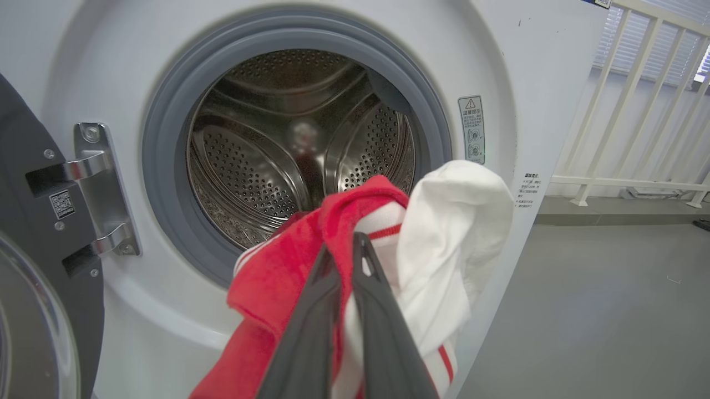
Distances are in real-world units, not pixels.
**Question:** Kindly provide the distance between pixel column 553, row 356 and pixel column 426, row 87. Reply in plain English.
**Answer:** The distance separating pixel column 553, row 356 and pixel column 426, row 87 is roughly 72.1 cm.

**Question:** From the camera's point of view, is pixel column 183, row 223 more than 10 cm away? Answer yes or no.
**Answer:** Yes.

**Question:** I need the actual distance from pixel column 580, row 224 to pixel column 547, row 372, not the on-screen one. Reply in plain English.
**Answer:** The estimated distance from pixel column 547, row 372 to pixel column 580, row 224 is 91.2 cm.

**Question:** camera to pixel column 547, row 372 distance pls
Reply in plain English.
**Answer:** Pixel column 547, row 372 appears at a camera distance of 57.4 cm.

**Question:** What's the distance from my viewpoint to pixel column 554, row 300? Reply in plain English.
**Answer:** Along the camera's viewing axis, pixel column 554, row 300 is 78.0 cm out.

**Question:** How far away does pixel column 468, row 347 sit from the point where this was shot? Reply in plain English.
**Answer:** Pixel column 468, row 347 sits 41.9 cm from the camera.

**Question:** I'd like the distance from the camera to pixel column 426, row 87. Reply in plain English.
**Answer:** The depth of pixel column 426, row 87 is 25.5 cm.

